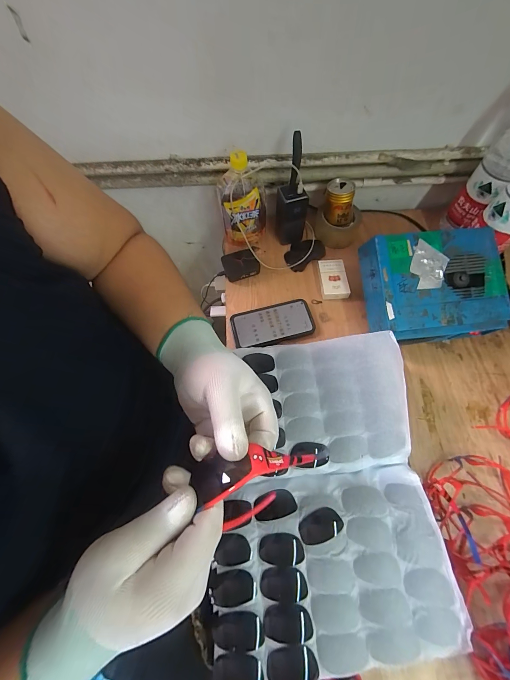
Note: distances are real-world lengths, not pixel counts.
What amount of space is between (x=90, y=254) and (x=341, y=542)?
17.57 inches

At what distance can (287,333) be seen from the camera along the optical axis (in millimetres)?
566

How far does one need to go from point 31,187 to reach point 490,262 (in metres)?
0.66

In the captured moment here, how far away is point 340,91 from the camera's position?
19.33 inches

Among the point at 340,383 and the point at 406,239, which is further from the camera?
the point at 406,239

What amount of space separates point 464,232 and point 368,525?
508 mm

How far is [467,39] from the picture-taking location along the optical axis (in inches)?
15.60

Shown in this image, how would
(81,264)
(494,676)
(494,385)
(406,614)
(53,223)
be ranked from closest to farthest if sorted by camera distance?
(53,223) < (81,264) < (406,614) < (494,676) < (494,385)

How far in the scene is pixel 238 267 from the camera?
62.2 centimetres

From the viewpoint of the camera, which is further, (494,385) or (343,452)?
(494,385)

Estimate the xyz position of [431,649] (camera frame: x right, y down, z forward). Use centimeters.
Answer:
(19.8, 34.2, 32.3)

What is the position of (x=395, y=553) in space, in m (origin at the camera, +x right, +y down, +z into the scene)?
(0.175, 0.260, 0.354)

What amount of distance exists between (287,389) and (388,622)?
28.5 cm

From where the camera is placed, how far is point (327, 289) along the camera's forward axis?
23.28 inches

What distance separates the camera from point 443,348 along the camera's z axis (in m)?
0.55

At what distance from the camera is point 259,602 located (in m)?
0.35

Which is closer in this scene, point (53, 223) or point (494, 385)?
point (53, 223)

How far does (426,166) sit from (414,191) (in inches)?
3.27

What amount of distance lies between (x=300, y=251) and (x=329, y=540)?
545mm

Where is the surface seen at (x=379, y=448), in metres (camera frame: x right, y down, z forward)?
(0.177, 0.150, 0.396)

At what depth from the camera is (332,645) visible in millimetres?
334

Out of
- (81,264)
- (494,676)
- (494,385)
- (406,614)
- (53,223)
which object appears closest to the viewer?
(53,223)

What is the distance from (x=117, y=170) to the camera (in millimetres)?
567
